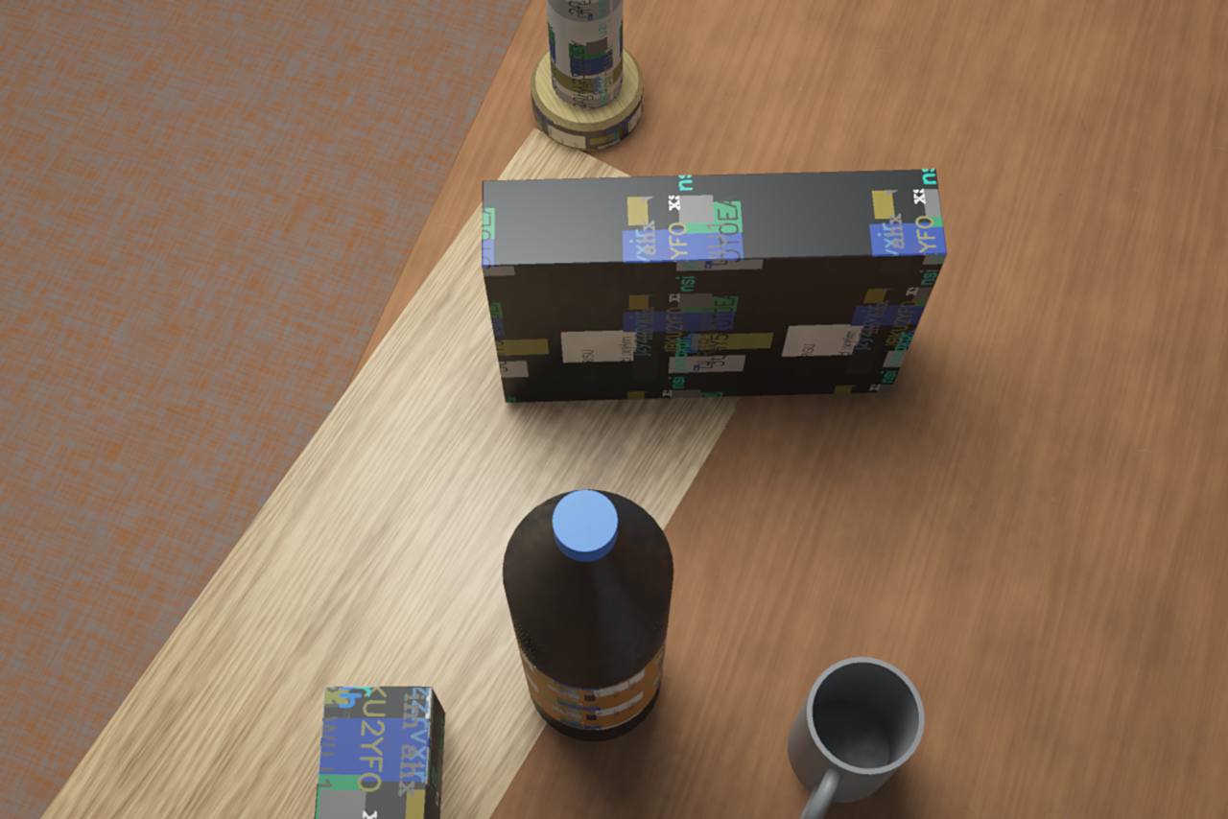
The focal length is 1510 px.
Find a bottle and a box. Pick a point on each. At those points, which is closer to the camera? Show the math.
Bottle: pixel (590, 611), depth ≈ 73.5 cm
Box: pixel (708, 282), depth ≈ 90.3 cm
Depths: 73.5 < 90.3
Closer: bottle
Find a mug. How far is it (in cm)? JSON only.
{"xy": [855, 731], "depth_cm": 96.8}
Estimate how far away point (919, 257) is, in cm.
88.2
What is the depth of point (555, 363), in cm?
100.3
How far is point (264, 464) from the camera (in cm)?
198.7
